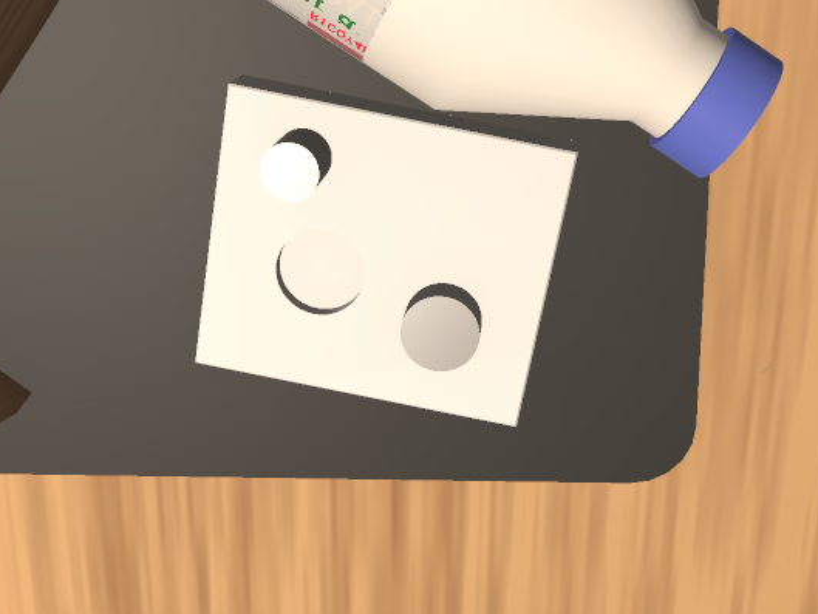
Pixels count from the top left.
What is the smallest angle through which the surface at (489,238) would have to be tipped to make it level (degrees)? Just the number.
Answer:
0
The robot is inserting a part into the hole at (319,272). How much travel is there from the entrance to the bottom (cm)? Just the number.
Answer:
0.5
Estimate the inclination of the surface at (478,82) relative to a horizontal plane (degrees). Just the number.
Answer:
49
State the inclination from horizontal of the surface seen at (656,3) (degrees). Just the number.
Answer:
43
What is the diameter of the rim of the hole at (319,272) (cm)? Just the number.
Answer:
2.2
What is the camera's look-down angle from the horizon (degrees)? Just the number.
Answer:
71
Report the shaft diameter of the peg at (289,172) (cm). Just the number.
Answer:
1.4
